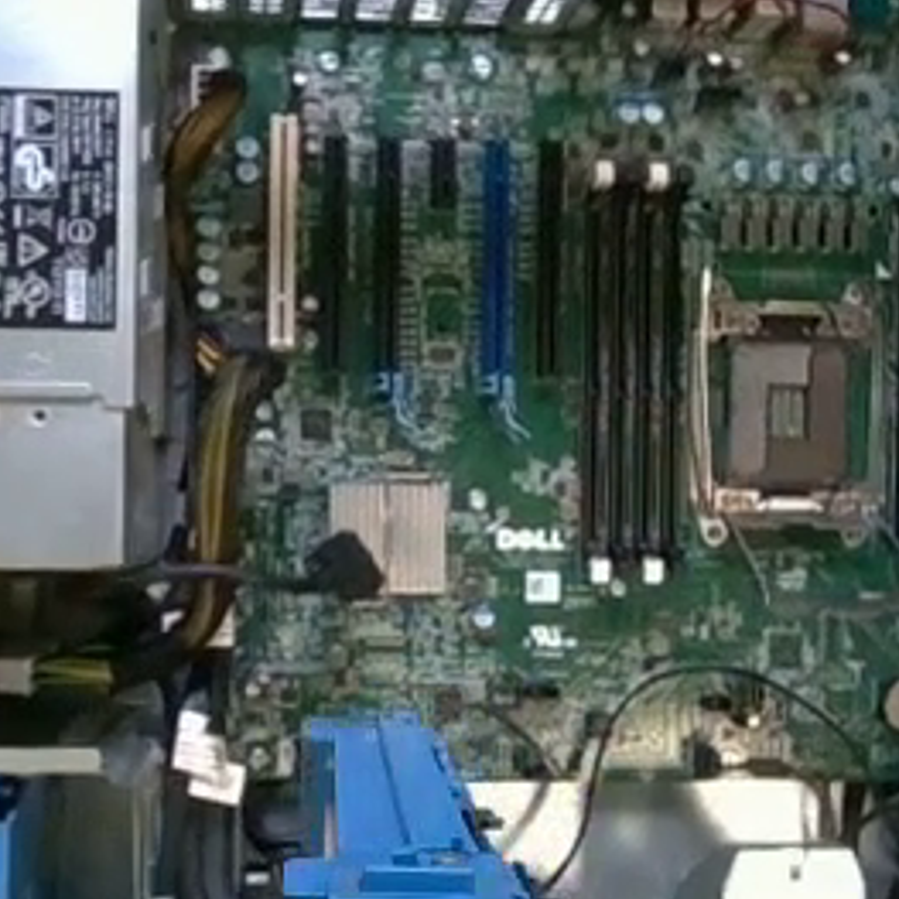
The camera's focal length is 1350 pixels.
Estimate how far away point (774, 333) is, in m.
0.52
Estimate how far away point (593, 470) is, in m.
0.52
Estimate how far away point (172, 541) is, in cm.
45.1
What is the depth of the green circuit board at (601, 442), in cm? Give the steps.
True size ≈ 26.9 cm
Edges: (601, 32), (601, 726)
Size in pixels = 726 - 32 = 694 px
Depth = focal length × true size / size in pixels = 1350 × 26.9 / 694 = 52.3 cm
